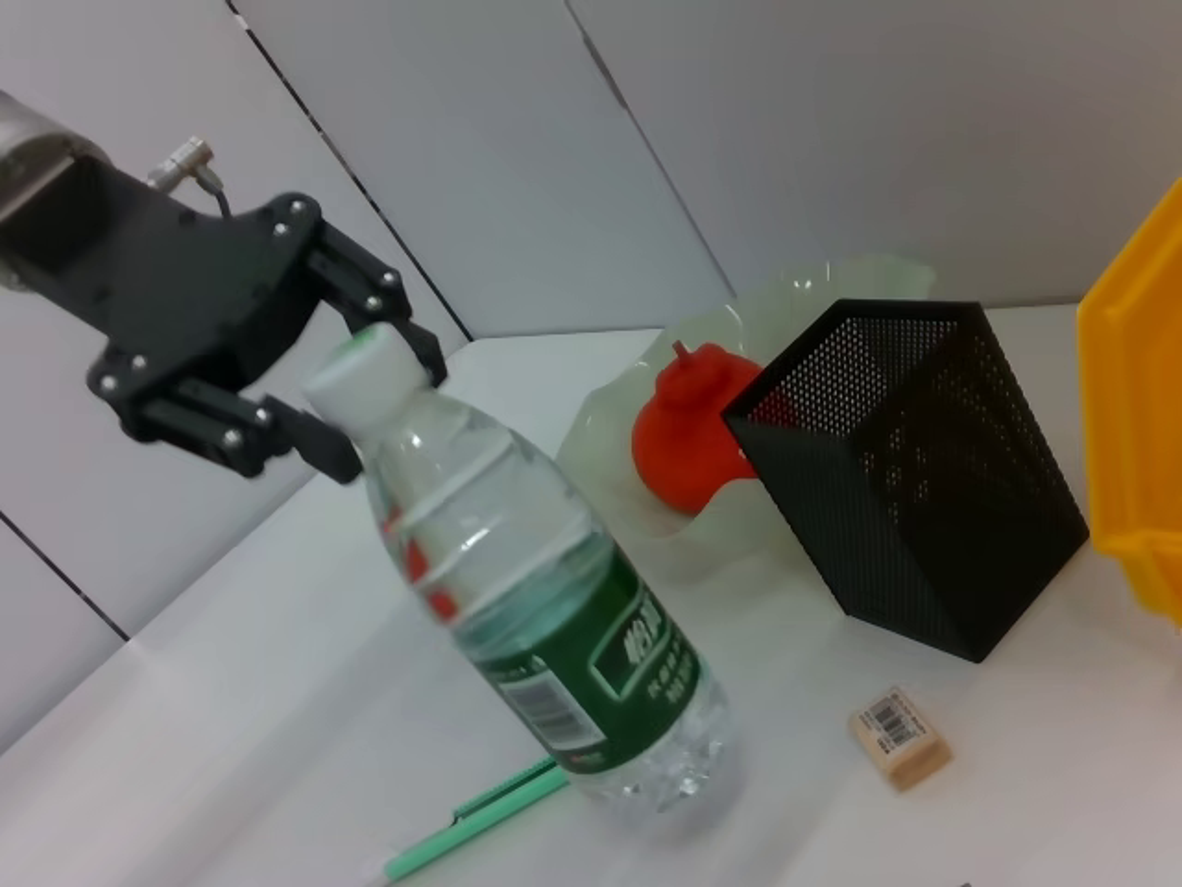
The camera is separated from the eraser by 383 mm.
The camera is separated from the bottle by 349 mm.
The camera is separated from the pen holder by 377 mm.
